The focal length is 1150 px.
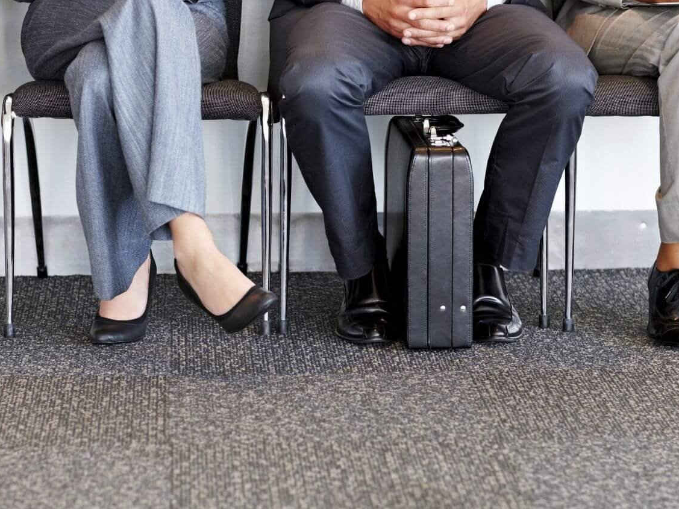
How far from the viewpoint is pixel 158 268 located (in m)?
3.08

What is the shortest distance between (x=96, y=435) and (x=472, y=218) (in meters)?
0.89

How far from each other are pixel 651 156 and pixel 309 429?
63.8 inches

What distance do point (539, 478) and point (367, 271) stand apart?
2.65 feet

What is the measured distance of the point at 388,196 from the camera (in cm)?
257

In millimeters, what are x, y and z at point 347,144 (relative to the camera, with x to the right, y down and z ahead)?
(17, -228, 2387)

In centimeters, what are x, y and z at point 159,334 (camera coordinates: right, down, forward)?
(-39, 17, 249)

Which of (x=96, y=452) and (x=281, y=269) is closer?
(x=96, y=452)

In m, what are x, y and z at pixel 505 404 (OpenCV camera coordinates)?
(0.30, 0.27, 2.07)

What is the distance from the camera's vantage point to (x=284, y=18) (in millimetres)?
2652

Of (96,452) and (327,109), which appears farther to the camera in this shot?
(327,109)

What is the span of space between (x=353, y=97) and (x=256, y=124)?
567 mm

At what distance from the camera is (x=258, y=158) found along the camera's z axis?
303cm

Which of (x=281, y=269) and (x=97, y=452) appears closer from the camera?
(x=97, y=452)

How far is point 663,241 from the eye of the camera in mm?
2559

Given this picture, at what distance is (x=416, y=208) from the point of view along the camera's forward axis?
2293 mm

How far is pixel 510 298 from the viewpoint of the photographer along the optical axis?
2766 millimetres

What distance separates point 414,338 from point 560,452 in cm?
56

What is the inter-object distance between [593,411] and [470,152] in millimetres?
1193

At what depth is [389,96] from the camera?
2407 mm

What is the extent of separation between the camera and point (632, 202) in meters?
3.18

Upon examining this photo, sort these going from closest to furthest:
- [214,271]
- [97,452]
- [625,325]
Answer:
[97,452], [214,271], [625,325]

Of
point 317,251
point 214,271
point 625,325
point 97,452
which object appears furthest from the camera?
point 317,251
